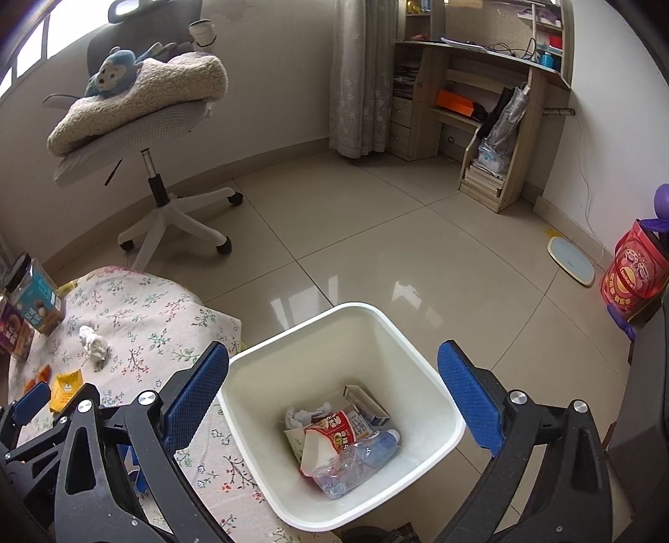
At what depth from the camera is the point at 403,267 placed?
29.79 inches

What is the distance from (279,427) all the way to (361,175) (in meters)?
1.108

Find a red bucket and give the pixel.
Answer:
(631, 272)

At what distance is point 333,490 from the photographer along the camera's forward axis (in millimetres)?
261

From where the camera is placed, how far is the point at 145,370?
255 mm

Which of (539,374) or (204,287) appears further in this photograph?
(204,287)

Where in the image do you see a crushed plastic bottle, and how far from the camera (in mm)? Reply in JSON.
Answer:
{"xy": [360, 460], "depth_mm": 305}

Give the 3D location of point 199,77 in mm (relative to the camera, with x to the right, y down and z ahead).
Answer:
(-297, -429, 384)

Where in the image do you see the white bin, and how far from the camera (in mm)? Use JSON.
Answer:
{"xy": [343, 414], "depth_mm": 417}

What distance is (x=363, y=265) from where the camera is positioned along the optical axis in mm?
765

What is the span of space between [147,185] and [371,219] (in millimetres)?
1082

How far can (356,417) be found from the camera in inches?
16.85

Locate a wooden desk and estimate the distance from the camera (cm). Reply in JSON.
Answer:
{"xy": [481, 105], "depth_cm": 100.2}

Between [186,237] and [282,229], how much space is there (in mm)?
387

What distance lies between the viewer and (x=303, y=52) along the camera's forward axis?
0.954 m

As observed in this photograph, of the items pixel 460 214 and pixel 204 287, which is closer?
pixel 204 287

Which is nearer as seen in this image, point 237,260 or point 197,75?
point 197,75

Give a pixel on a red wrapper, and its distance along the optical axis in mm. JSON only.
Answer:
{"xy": [335, 435], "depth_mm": 356}

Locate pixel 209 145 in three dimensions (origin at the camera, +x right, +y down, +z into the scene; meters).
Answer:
(-0.617, -0.631, 1.053)

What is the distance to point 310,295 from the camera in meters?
0.685

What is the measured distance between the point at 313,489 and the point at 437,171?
1446 millimetres

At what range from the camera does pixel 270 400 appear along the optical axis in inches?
14.24
